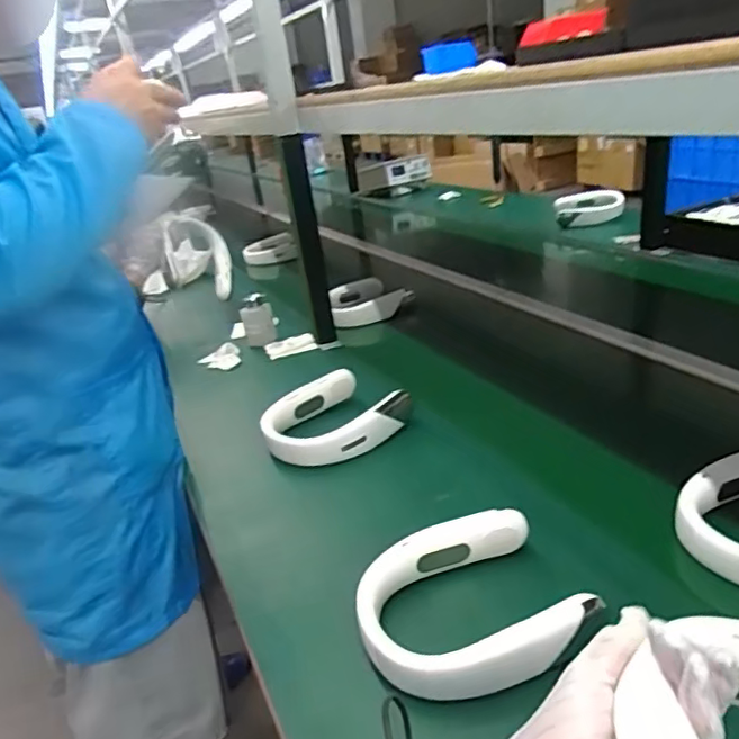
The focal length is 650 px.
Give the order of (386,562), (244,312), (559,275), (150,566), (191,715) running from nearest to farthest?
1. (386,562)
2. (150,566)
3. (191,715)
4. (244,312)
5. (559,275)

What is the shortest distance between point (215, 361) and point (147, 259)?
372mm

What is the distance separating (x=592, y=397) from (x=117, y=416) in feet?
3.361

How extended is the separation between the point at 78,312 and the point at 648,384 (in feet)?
3.622

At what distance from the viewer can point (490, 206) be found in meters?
2.688

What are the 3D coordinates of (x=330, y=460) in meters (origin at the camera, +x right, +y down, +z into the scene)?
(-0.055, 0.134, 0.911)

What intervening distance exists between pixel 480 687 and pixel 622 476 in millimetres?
386

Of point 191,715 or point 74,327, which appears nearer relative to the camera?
point 74,327

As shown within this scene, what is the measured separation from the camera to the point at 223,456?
123.6 centimetres

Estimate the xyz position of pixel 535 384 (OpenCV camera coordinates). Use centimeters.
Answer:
(38.7, 4.2, 149.8)

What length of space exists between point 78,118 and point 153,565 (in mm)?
540

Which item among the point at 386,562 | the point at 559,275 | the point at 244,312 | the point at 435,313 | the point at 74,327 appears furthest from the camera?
the point at 559,275

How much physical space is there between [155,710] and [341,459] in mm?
458

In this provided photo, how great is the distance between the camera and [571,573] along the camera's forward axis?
2.217ft

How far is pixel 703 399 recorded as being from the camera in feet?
4.318

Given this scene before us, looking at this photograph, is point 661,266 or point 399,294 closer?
point 399,294

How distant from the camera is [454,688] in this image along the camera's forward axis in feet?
1.657

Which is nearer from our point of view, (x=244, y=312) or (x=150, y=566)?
(x=150, y=566)

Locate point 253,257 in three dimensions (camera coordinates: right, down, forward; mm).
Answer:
(-395, -368, 2320)

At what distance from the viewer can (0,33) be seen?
3.367 ft

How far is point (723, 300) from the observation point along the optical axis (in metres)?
1.507

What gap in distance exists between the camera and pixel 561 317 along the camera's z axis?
4.660 feet

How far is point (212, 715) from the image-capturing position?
946mm
